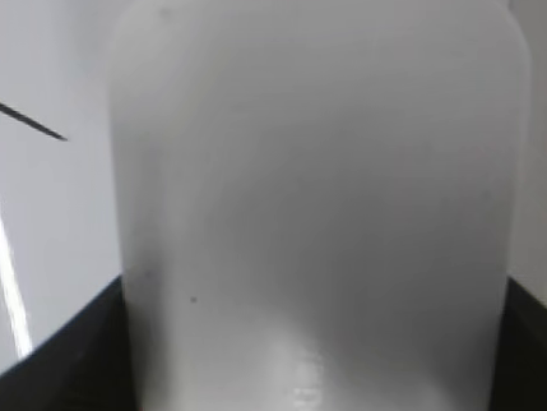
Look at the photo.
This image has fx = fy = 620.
The picture puts the spot at x=79, y=141 at a depth of 18 cm.
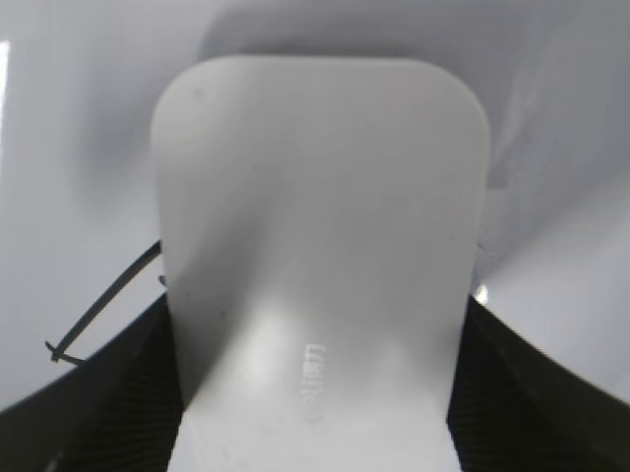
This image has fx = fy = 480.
The picture puts the eraser at x=319, y=227 at a depth of 9 cm.
